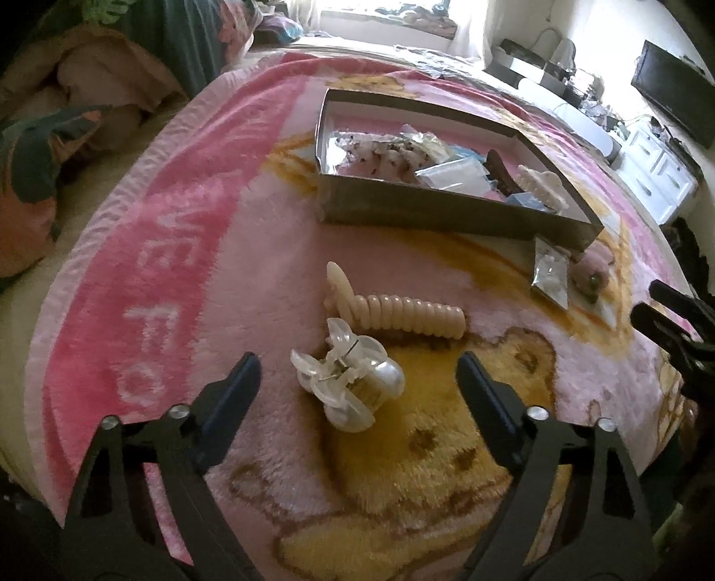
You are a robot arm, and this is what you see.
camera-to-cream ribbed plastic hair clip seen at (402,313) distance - 13.5 cm.
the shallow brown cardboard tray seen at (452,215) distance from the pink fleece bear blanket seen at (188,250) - 18.6 cm.
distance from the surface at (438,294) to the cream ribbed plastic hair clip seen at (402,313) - 4.0 cm.
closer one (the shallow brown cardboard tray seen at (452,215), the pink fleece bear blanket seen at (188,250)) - The pink fleece bear blanket.
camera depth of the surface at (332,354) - 10.9 cm.
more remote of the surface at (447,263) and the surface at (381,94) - The surface at (381,94).
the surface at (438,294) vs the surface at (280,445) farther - The surface at (438,294).
